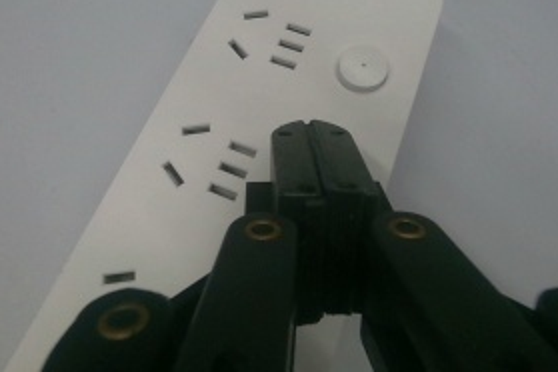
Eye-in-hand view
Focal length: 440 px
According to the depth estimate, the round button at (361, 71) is 12.4cm from the camera.
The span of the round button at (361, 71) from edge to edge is 1.5cm.
